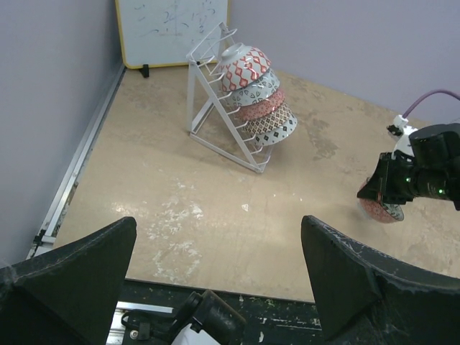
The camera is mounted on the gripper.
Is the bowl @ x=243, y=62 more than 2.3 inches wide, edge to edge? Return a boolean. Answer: true
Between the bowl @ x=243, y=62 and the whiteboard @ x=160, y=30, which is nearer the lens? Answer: Closer: the bowl
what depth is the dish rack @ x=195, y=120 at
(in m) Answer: About 0.679 meters from the camera.
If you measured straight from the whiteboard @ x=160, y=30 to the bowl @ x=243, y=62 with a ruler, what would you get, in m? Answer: I get 0.295 meters.
